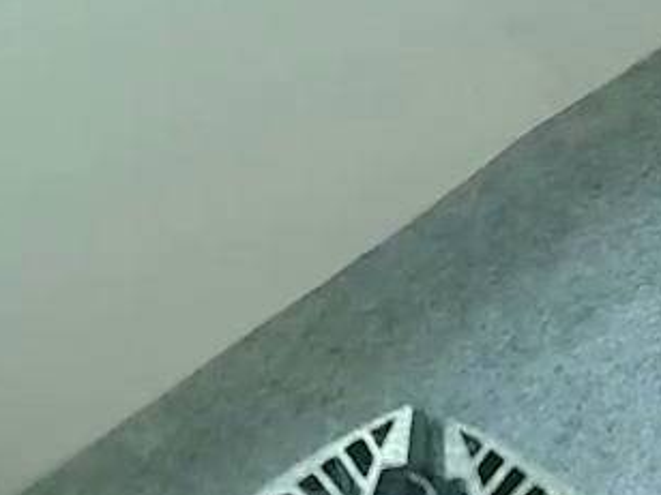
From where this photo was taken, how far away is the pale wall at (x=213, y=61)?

46 centimetres.

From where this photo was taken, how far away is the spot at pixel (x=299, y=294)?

52 centimetres.

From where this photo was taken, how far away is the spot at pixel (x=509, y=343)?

39 centimetres.

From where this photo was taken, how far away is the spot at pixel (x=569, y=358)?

36 centimetres.

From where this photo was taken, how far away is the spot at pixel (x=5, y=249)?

48 centimetres.

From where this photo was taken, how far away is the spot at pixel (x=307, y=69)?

48 centimetres.

